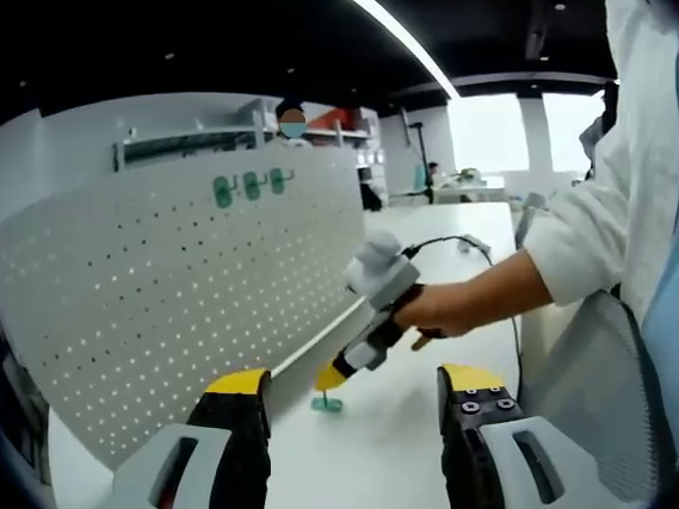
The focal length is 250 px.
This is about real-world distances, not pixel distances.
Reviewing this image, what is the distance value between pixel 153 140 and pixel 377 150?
12.895ft

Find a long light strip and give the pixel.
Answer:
[376, 13]

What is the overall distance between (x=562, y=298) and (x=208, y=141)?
3025 mm

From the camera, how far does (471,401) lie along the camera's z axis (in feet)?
0.237

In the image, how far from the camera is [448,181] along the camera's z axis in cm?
334.6

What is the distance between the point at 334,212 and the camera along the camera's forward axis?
0.525m

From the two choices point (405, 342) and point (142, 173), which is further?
point (405, 342)

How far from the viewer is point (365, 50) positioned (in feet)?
8.851

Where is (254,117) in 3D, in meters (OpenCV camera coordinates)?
(-0.952, -1.508, 2.403)

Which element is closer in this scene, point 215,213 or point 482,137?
point 215,213

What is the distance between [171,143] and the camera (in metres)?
1.895

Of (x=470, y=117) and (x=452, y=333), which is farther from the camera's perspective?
(x=470, y=117)

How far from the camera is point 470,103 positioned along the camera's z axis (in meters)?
4.201

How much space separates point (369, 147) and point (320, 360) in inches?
182.31

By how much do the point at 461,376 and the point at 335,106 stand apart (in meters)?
5.023

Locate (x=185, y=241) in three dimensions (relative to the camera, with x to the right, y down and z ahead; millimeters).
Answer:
(-201, -17, 287)

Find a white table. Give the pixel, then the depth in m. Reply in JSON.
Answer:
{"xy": [383, 460], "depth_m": 0.221}

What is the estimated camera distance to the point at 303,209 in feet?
1.495

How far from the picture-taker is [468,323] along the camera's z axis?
0.781 feet
